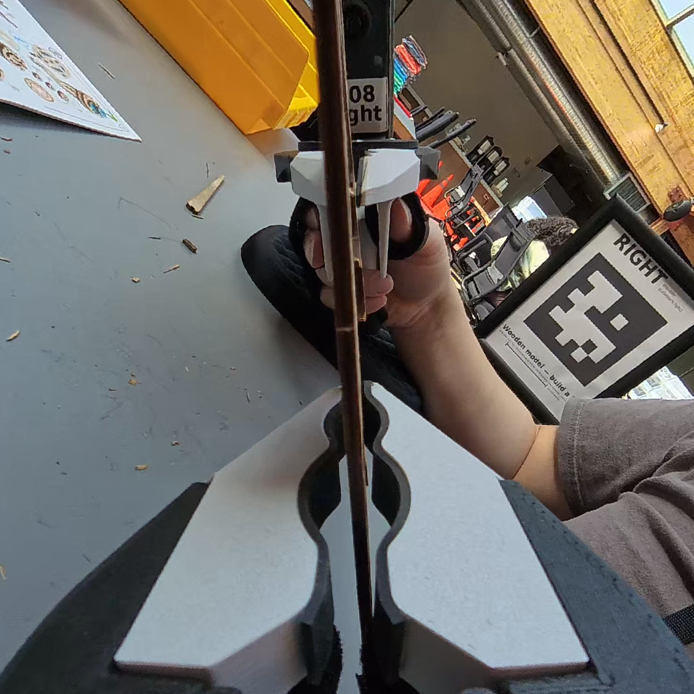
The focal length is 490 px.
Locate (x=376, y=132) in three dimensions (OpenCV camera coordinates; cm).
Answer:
(2.1, -13.2, 34.7)

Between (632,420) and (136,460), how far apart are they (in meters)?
0.392

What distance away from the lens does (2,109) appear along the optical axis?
275 mm

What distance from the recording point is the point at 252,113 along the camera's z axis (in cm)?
56.3

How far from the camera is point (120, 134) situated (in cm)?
35.3

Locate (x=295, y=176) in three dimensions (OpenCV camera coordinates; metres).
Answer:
(-0.023, -0.075, 0.250)

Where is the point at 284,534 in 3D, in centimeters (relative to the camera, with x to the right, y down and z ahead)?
(-1.0, 3.2, 8.0)

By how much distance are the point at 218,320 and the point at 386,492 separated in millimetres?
211

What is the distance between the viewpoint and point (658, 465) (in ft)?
1.196

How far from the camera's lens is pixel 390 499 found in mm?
98

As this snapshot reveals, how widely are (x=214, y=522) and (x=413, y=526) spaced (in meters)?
0.035

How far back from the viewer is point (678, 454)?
35.4 centimetres

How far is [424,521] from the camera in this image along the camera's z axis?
8.2 cm

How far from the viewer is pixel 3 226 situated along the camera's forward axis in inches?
8.60

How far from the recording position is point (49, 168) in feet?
0.886
